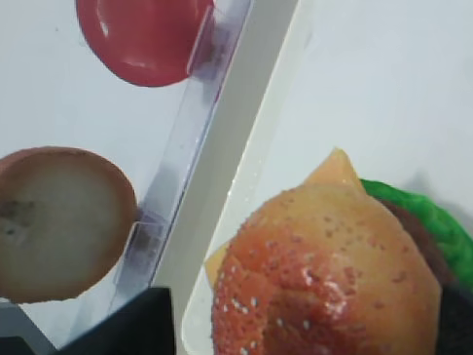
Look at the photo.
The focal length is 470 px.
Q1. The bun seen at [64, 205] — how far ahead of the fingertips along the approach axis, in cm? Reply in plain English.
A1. The bun seen at [64, 205] lies ahead of the gripper tips, along the gripper axis, by 15.3 centimetres.

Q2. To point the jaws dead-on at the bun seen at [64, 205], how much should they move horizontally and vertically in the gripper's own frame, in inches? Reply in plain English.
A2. The in-plane displacement from the gripper axis to the bun seen at [64, 205] amounts to 5.4 inches to the left and 1.0 inches down.

